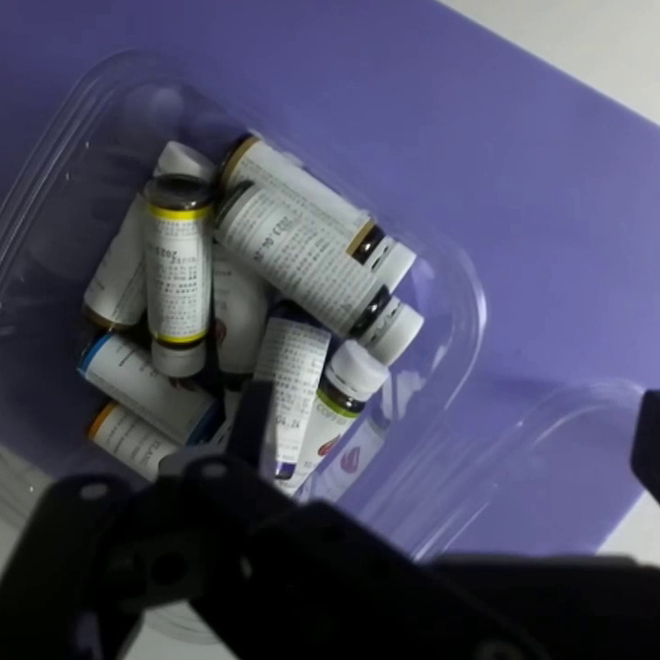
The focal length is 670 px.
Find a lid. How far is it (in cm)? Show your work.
Position in the image: (357, 374)
Endpoints: (333, 354), (377, 391)
Span in pixels = √((377 − 333)² + (391 − 354)²) = 57 px
Real span ≈ 2.2 cm
Distance = focal length × real span ÷ span in pixels = 670 × 2.2 ÷ 57 = 25.9 cm
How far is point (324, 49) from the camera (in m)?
0.25
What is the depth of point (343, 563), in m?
0.09
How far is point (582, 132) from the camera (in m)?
0.24
